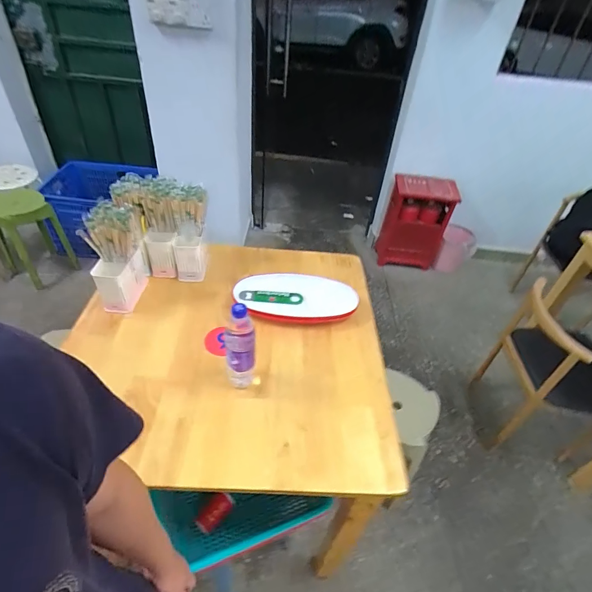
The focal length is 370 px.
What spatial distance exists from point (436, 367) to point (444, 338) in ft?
0.814

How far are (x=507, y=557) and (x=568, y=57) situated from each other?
2382mm

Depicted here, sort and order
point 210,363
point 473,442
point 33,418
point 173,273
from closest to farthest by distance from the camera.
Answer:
point 33,418
point 210,363
point 173,273
point 473,442

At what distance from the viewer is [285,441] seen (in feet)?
2.508

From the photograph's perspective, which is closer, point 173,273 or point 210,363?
point 210,363

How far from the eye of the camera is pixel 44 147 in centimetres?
233.8

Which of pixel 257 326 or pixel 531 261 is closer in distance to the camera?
pixel 257 326

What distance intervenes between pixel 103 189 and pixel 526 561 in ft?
8.548

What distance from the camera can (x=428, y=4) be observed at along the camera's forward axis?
1.806 meters

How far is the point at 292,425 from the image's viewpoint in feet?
2.599

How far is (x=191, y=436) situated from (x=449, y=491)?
3.702 feet

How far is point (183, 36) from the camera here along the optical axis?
154.8 cm

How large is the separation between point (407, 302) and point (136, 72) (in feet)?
6.324

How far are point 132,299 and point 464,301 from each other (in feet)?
6.146

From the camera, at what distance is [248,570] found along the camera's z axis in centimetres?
119.5

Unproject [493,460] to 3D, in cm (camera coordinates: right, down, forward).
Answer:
(81.5, 68.0, 153.3)

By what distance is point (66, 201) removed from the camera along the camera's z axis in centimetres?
206.0

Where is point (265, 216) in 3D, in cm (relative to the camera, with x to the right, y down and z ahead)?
(-22.1, -58.6, 274.8)

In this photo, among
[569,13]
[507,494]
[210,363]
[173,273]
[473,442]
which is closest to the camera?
[210,363]

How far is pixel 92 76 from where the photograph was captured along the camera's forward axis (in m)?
2.052

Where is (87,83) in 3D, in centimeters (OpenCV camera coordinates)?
(-115.4, -117.6, 207.3)

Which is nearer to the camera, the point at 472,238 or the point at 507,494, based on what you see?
the point at 507,494

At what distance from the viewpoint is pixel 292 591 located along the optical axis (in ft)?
3.807
